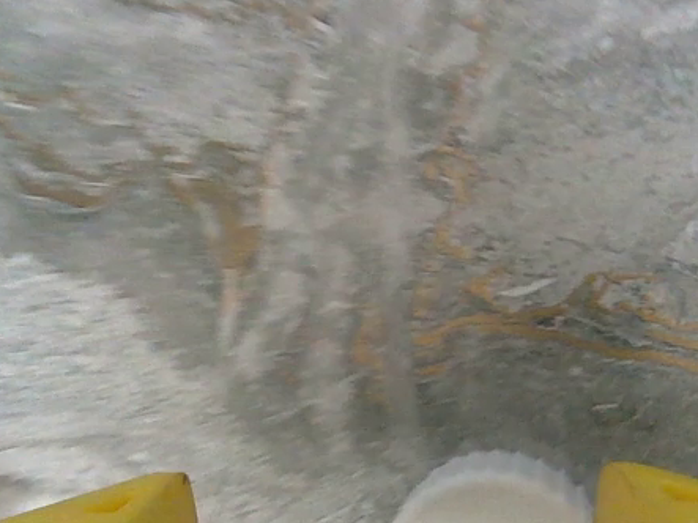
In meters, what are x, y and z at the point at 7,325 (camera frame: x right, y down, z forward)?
(-0.085, 0.016, 0.157)

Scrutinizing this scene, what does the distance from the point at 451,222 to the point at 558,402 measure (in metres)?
0.040

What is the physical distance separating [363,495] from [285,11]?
0.105 meters

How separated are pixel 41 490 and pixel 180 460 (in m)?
0.039

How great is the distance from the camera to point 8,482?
15.4 centimetres

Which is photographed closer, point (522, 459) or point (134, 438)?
point (522, 459)

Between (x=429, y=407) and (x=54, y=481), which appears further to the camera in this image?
(x=54, y=481)

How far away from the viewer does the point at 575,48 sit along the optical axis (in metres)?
0.116

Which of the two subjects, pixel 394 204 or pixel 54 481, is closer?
pixel 394 204

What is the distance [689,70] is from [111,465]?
5.84 inches

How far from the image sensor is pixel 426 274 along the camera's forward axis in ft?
0.405

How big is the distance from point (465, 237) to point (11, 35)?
12.8 centimetres

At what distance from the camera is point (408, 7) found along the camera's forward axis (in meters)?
0.128

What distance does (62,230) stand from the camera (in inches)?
6.04

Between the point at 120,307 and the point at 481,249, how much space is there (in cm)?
8.5

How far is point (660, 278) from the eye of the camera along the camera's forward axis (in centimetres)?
10.9

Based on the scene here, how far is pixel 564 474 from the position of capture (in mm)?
113

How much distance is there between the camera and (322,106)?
0.133 metres

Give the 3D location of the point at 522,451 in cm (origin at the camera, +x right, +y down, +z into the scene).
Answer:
(3.3, 3.6, 11.6)

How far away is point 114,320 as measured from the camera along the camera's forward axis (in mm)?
147

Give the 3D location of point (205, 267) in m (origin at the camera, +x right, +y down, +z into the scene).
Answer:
(-0.032, 0.001, 0.140)
